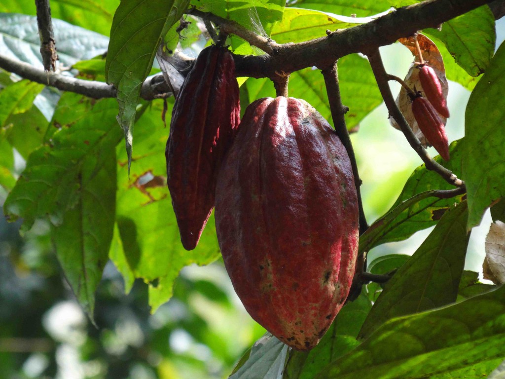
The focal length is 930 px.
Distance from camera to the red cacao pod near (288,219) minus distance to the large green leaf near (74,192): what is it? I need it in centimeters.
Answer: About -33.8cm
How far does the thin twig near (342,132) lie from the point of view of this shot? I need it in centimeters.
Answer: About 61.5cm
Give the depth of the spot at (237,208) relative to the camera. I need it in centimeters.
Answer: About 56.6cm
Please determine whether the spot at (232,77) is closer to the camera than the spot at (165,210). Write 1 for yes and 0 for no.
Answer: 1
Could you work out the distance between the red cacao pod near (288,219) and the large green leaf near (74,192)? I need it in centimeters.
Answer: About 38.9cm
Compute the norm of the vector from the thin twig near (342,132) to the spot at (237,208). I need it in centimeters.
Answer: About 9.8cm
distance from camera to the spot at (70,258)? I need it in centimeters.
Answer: About 87.4cm
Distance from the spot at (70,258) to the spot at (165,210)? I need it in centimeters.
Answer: About 10.2cm
